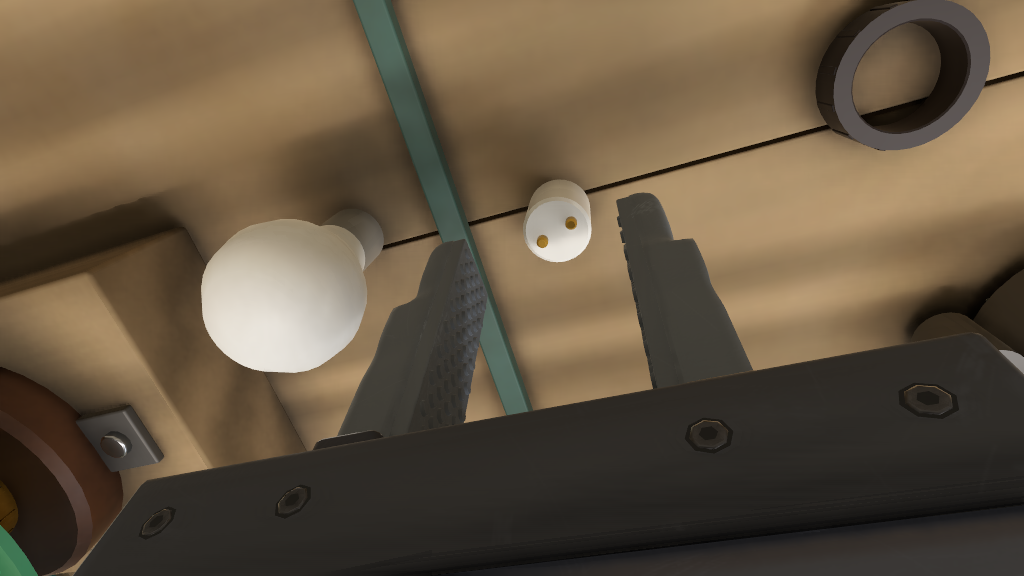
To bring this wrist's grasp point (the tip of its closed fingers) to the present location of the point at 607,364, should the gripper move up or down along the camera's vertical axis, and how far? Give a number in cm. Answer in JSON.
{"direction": "down", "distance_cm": 4.2}

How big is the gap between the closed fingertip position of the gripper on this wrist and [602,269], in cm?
6.0

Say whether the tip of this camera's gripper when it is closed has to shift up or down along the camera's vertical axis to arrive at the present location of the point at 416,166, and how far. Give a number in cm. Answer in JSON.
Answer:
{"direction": "up", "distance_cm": 3.2}

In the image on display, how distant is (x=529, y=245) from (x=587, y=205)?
0.025 m

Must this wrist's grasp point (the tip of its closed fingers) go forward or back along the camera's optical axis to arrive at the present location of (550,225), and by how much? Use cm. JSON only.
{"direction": "forward", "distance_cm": 2.3}

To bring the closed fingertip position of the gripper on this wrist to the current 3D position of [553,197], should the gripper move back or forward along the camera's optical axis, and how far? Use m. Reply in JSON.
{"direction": "forward", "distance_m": 0.021}

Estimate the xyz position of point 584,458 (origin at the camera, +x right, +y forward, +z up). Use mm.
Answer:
(8, 61, -19)

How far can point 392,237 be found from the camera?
0.705 feet

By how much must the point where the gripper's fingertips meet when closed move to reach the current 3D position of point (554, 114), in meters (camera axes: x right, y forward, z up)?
(0.004, 0.035, 0.048)

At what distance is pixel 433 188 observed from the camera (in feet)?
0.646

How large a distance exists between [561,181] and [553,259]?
0.030 metres

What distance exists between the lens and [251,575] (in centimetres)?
6.2

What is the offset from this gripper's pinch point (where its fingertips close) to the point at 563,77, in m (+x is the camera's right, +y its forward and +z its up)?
(0.007, 0.030, 0.059)

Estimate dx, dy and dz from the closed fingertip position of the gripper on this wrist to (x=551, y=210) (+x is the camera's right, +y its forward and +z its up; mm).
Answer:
(2, 21, 14)

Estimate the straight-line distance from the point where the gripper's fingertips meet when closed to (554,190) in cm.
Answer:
3.6

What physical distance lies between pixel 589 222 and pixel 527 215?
2.0 centimetres

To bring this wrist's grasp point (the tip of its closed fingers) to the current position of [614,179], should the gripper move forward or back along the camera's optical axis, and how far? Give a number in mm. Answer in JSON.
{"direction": "forward", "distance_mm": 41}

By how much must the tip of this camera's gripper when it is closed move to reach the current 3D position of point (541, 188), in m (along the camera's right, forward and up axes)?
(0.000, 0.038, 0.024)

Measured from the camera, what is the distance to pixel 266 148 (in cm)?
20.6

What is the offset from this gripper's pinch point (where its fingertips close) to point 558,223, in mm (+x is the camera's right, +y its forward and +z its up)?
(5, 23, 10)
